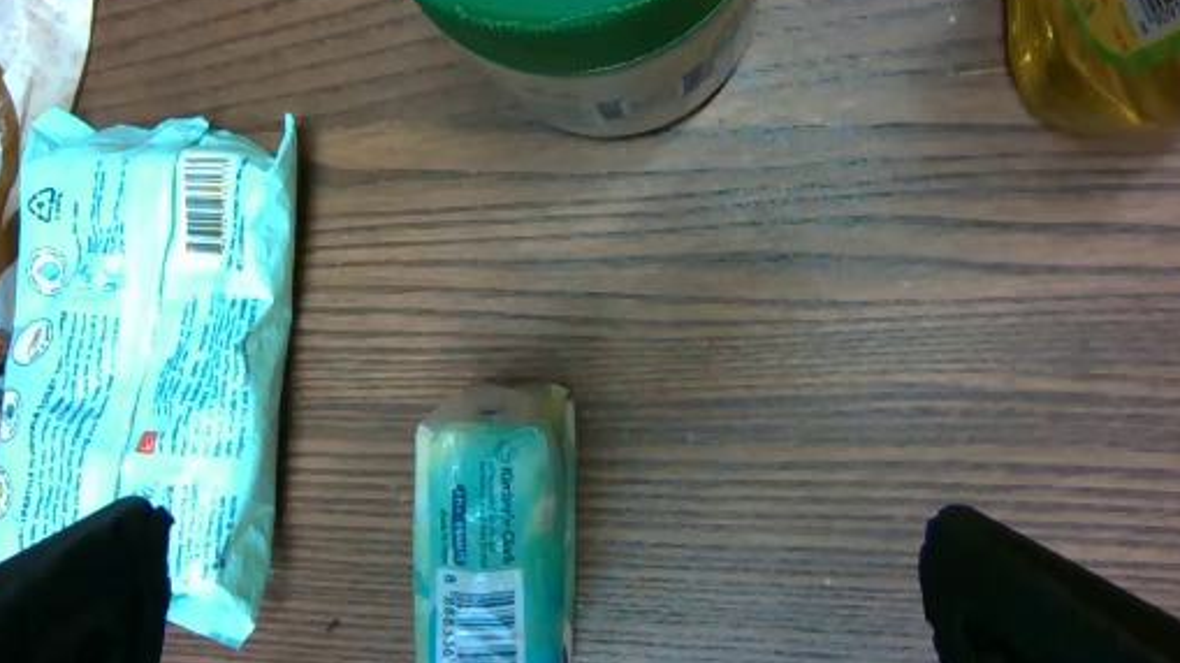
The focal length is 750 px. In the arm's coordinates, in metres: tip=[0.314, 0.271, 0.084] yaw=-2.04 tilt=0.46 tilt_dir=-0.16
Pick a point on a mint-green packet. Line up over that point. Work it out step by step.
Mint-green packet: pixel (494, 441)
Going straight down, the gripper lands at: (619, 414)
Offset right in the picture ≈ -0.019 m
Offset up in the picture ≈ 0.003 m
Picture right, in the arm's axes = (cos(yaw), sin(yaw)) = (cos(-2.04), sin(-2.04)) = (-0.452, -0.892)
Picture up, in the arm's axes = (-sin(yaw), cos(yaw)) = (0.892, -0.452)
Move = offset right × picture right + offset up × picture up = -0.019 × (-0.452, -0.892) + 0.003 × (0.892, -0.452) = (0.011, 0.016) m
Goal = tip + move = (0.314, 0.271) + (0.011, 0.016) = (0.325, 0.287) m
Length of the move = √(0.011² + 0.016²) = 0.019 m
Lined up already (within 0.02 m)? 0.019 < 0.02, so yes
